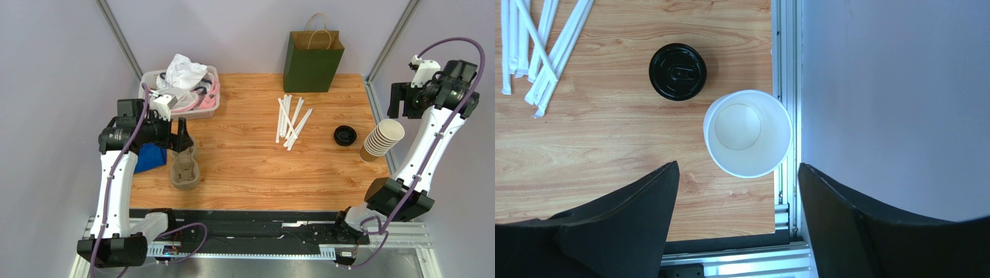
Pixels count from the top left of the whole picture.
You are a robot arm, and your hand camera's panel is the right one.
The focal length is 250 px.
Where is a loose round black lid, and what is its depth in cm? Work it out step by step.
Pixel: (677, 72)
Endpoints: (657, 50), (696, 94)
Size in pixels = √((696 - 657)² + (94 - 50)²) = 59 px
Physical size ≈ 9.1 cm
Distance from the camera = focal length · physical size / size in pixels = 250 · 9.1 / 59 = 38.6 cm
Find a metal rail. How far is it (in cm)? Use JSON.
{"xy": [784, 58], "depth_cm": 45.0}
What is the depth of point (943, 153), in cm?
20.5
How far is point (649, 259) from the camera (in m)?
0.101
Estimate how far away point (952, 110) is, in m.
0.195
